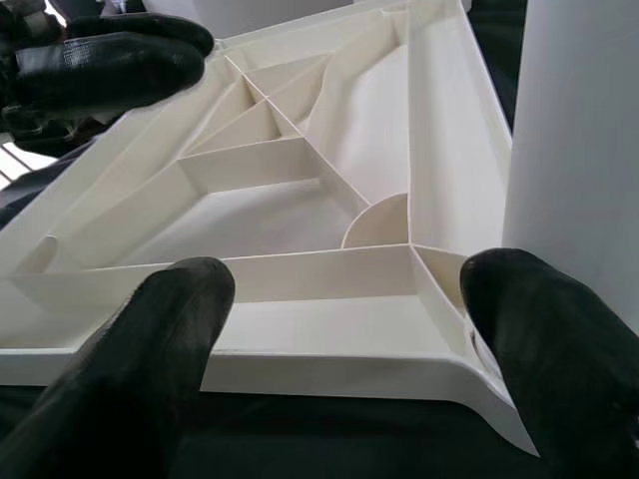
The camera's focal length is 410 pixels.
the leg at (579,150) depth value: 76 millimeters
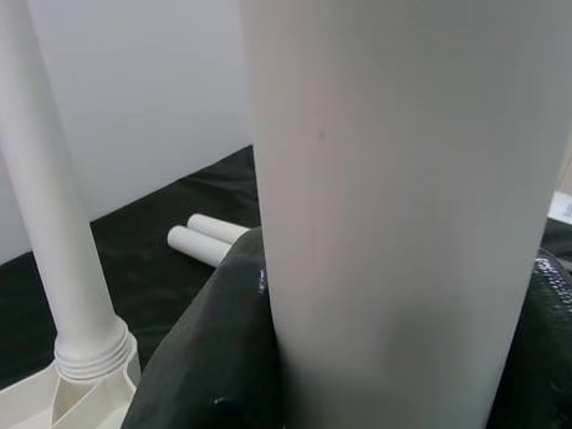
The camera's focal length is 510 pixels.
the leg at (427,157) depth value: 49 millimeters
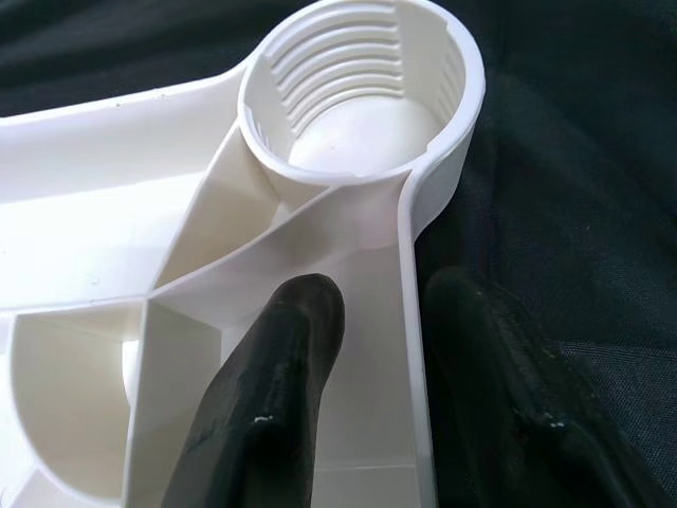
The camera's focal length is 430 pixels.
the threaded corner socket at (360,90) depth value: 142 millimeters
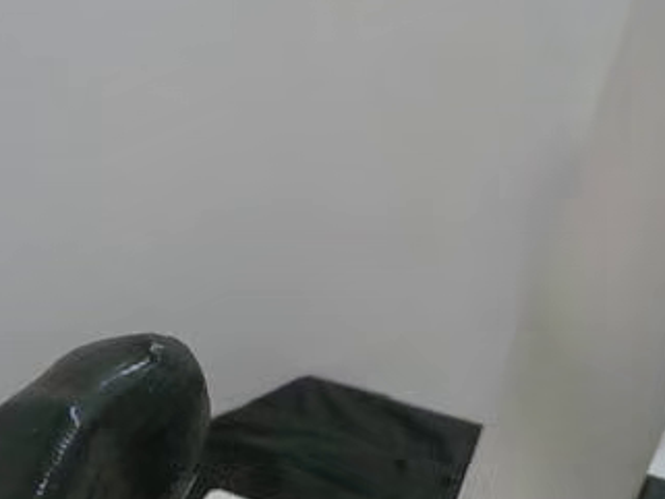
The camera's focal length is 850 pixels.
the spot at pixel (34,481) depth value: 65 millimeters
